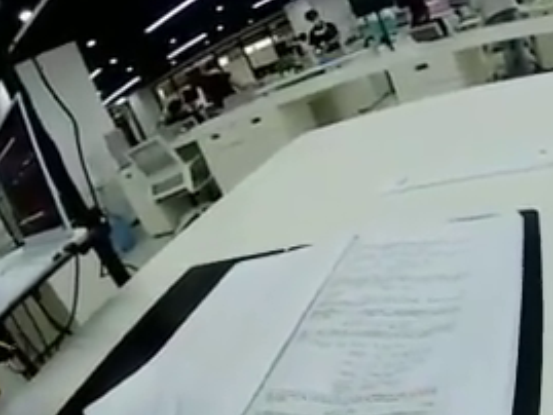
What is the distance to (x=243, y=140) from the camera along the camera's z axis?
9.647 feet

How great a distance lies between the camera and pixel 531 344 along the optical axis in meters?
0.235

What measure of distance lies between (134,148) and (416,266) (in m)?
3.385

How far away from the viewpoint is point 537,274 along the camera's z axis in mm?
291

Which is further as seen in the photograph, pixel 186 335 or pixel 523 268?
pixel 186 335

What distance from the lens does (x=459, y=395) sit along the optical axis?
21.6 centimetres

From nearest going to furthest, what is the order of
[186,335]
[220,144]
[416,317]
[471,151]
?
[416,317] < [186,335] < [471,151] < [220,144]

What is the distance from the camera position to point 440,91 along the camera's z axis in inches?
88.29

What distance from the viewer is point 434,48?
237.0cm

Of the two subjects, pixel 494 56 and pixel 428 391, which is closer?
pixel 428 391

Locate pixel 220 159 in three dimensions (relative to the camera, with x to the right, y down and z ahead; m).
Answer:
(-0.399, -0.352, 3.107)

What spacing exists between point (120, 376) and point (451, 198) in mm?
437

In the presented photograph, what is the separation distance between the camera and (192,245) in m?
0.766

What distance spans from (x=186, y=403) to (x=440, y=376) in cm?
21.3

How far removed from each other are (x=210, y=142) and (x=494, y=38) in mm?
2013

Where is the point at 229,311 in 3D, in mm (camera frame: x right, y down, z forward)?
(-53, 112, 465)

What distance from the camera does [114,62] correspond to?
5358 millimetres

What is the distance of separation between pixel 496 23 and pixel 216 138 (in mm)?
3016

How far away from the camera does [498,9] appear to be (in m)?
3.695

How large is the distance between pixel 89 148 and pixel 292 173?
402.4 centimetres

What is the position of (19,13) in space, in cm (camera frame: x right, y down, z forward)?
(-251.5, -198.6, 341.1)

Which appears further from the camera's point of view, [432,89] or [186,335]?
[432,89]

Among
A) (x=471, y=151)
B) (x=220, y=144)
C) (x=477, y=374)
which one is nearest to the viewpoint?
(x=477, y=374)
